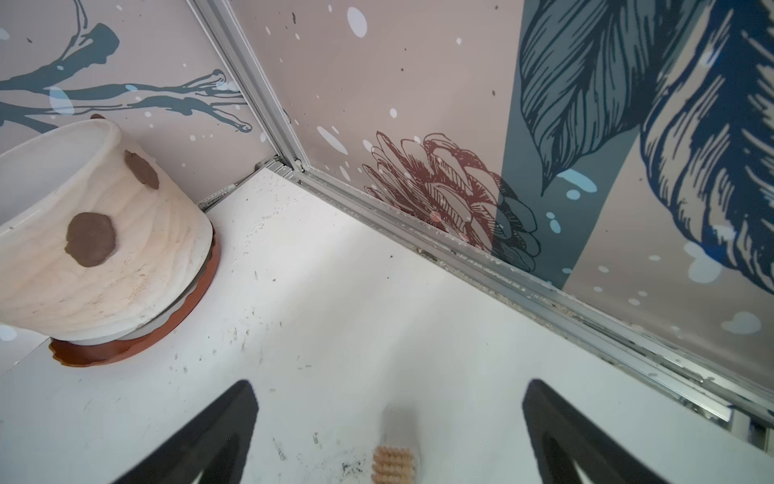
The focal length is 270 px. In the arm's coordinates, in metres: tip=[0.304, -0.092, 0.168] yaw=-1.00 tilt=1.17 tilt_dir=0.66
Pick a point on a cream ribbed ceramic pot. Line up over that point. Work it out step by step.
Cream ribbed ceramic pot: at (84, 187)
Going straight down, the gripper lands at: (430, 443)
Gap right in the picture ≈ -0.270 m
Gap up in the picture ≈ 0.158 m
Picture right, in the arm's axes = (cos(yaw), sin(yaw)) = (cos(-1.00), sin(-1.00)) = (0.540, -0.841)
Picture up, in the arm's axes = (-sin(yaw), cos(yaw)) = (0.841, 0.540)
Move = gap right × picture right + gap up × picture up = -0.270 × (0.540, -0.841) + 0.158 × (0.841, 0.540) = (-0.013, 0.312) m
Goal = tip + move = (0.304, -0.092) + (-0.013, 0.312) = (0.291, 0.220) m
Distance to move = √((-0.013)² + 0.312²) = 0.312 m
Lined up before the move (within 0.02 m)? 0.312 ≥ 0.02, so no
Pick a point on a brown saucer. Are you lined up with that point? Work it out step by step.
Brown saucer: at (73, 355)
Going straight down, the gripper lands at: (430, 443)
Gap right in the picture ≈ -0.404 m
Gap up in the picture ≈ 0.078 m
Picture right, in the arm's axes = (cos(yaw), sin(yaw)) = (cos(-1.00), sin(-1.00)) = (0.540, -0.841)
Picture up, in the arm's axes = (-sin(yaw), cos(yaw)) = (0.841, 0.540)
Move = gap right × picture right + gap up × picture up = -0.404 × (0.540, -0.841) + 0.078 × (0.841, 0.540) = (-0.153, 0.382) m
Goal = tip + move = (0.304, -0.092) + (-0.153, 0.382) = (0.151, 0.290) m
Distance to move = √((-0.153)² + 0.382²) = 0.412 m
Lined up (within 0.02 m)? 0.412 ≥ 0.02, so no
